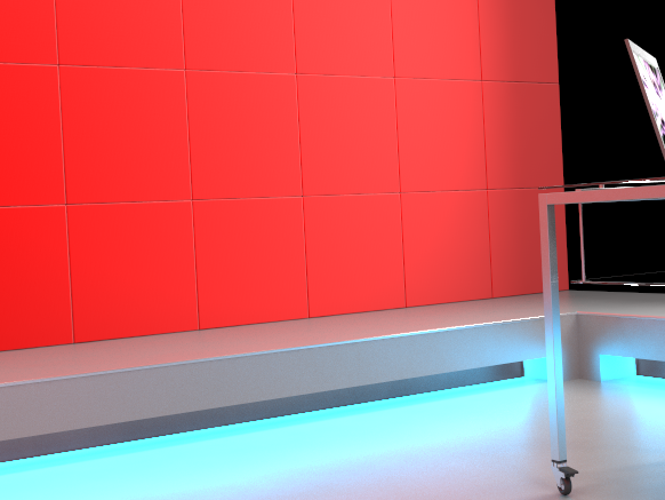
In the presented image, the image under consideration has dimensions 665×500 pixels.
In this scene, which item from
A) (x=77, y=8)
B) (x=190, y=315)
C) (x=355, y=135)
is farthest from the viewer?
(x=355, y=135)

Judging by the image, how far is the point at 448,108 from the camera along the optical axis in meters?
4.57

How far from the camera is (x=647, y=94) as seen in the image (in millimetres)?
2078

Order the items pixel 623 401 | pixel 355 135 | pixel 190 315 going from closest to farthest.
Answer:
pixel 623 401, pixel 190 315, pixel 355 135

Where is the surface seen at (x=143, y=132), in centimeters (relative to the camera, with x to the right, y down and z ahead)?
(-71, -44, 376)

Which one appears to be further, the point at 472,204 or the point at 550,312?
the point at 472,204

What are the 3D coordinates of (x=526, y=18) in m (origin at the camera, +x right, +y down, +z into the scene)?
(0.91, -1.09, 4.84)

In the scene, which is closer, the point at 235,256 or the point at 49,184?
the point at 49,184

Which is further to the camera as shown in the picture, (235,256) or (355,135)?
(355,135)

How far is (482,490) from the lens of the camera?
2.37 metres

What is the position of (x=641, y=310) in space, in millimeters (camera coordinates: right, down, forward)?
(1146, 225, 3830)

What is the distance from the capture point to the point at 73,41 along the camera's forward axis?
11.8ft

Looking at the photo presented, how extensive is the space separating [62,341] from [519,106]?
243cm

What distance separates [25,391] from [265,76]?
1.81 meters

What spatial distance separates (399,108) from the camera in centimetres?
442

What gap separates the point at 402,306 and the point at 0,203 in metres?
1.79

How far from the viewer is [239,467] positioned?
8.82ft

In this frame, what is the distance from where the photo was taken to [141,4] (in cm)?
376

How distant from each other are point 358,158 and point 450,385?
3.52 ft

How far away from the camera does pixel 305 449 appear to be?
9.43 feet

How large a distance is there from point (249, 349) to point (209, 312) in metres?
0.75

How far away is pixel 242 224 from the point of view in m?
3.99

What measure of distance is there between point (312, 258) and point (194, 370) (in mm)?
1263
